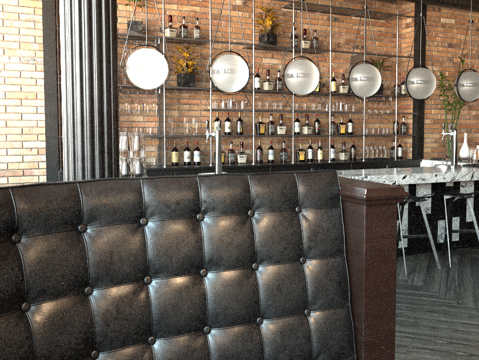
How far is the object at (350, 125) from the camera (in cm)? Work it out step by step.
Edges: (350, 113), (350, 134)
True span ~ 30.0 cm
Span in the image = 134 - 113 = 21 px
Focal length ~ 520 px
Distance = focal length * true span / span in the image = 520 * 30.0 / 21 = 742.9 cm
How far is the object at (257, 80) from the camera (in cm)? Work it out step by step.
Edges: (257, 68), (257, 90)
True span ~ 27.7 cm
Span in the image = 90 - 68 = 22 px
Distance = focal length * true span / span in the image = 520 * 27.7 / 22 = 654.7 cm
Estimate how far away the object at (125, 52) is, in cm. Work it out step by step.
Edges: (127, 42), (119, 65)
True span ~ 27.3 cm
Span in the image = sqrt((127 - 119)**2 + (65 - 42)**2) = 24 px
Distance = focal length * true span / span in the image = 520 * 27.3 / 24 = 591.5 cm
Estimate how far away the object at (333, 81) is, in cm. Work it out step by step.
Edges: (333, 72), (333, 93)
True span ~ 28.7 cm
Span in the image = 93 - 72 = 21 px
Distance = focal length * true span / span in the image = 520 * 28.7 / 21 = 710.7 cm
